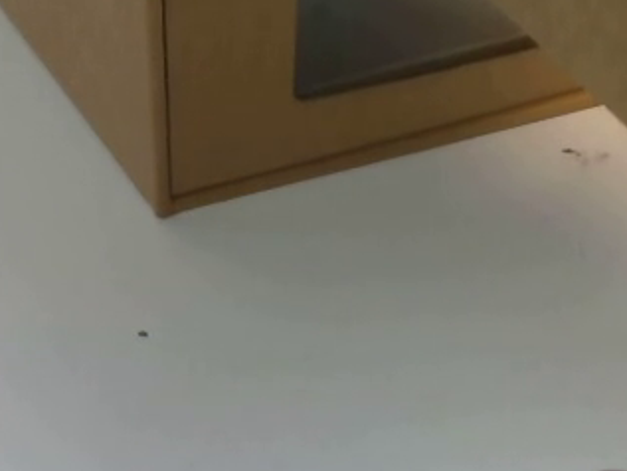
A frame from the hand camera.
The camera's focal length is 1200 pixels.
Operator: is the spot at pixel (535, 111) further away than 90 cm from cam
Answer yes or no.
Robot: no
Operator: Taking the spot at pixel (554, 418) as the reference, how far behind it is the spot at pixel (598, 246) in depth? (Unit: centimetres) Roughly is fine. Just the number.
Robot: 6
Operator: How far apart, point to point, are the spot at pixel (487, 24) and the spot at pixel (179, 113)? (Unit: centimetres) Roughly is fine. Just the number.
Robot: 13
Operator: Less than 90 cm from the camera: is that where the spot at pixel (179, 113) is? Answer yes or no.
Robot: yes
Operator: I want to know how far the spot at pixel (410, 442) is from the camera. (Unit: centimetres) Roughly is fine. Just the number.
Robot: 32
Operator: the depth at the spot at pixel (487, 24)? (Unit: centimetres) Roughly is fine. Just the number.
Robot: 44
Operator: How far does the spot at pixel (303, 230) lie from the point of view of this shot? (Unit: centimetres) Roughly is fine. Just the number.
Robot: 40
